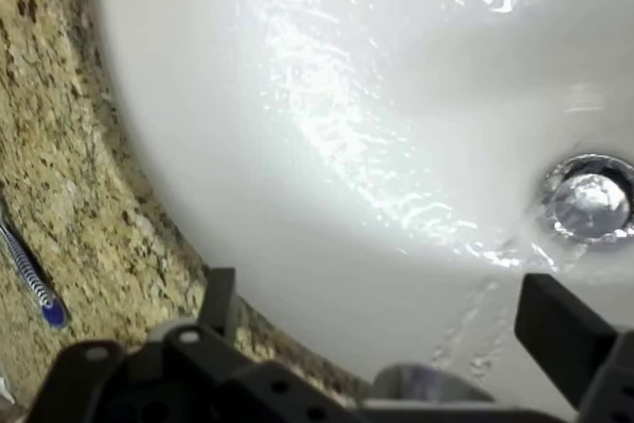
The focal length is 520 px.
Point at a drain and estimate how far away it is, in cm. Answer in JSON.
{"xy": [595, 189], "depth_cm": 27.5}
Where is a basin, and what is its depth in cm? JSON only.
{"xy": [358, 107], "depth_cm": 31.0}
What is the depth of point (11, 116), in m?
0.354
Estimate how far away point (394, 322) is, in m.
0.273
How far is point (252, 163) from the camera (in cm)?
31.4
